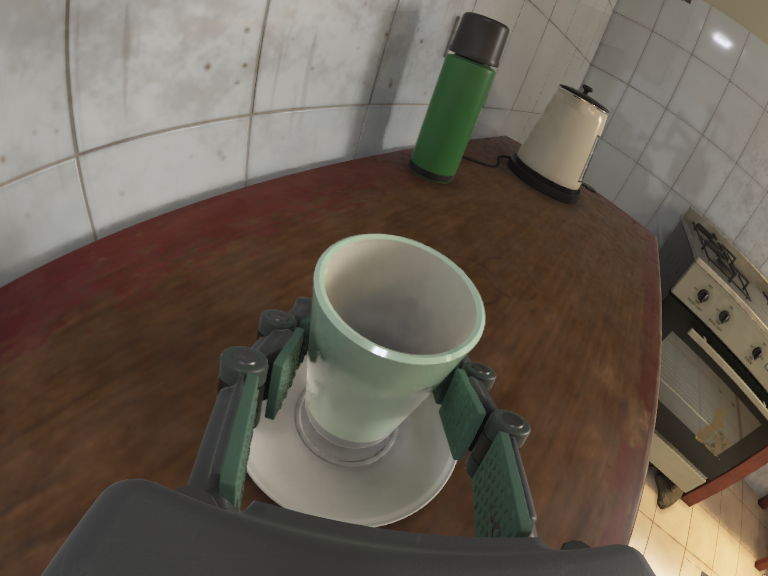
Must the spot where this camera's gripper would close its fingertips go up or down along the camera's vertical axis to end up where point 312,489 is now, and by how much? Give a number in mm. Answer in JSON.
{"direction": "down", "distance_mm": 80}

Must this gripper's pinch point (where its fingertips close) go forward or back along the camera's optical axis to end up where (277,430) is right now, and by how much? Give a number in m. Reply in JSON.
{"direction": "forward", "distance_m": 0.027}

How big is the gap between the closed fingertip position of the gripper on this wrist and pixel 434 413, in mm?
88

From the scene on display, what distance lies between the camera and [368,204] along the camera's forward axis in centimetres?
42.5

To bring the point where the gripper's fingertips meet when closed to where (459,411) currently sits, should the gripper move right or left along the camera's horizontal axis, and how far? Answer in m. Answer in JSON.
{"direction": "right", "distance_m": 0.034}

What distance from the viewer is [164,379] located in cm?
20.2

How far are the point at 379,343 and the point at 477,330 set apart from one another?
0.269 ft

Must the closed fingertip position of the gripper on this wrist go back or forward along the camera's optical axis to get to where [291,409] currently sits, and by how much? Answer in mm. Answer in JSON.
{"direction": "forward", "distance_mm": 43}

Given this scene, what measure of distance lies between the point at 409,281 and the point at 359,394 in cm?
6.3

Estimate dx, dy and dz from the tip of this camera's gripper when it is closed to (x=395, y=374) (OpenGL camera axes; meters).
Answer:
(0.008, 0.003, 0.050)

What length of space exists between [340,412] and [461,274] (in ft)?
0.268

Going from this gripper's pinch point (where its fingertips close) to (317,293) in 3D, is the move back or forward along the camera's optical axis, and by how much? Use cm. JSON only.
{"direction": "back", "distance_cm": 4.5}

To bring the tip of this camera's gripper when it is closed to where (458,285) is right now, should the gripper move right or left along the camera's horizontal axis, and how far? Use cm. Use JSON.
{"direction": "right", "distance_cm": 3.7}

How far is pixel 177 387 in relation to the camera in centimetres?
20.2

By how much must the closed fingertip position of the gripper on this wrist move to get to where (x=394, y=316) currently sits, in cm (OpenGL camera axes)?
(1.0, 1.7, -1.9)

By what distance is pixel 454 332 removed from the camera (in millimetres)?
154

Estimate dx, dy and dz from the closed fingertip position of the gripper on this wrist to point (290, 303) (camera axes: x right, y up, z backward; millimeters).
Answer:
(-72, 19, -115)

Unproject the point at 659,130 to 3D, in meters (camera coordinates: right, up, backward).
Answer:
(1.220, 0.697, -1.119)

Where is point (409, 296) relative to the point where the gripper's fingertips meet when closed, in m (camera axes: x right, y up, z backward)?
(0.017, 0.028, -0.009)

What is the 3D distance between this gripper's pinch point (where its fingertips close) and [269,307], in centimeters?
13.8
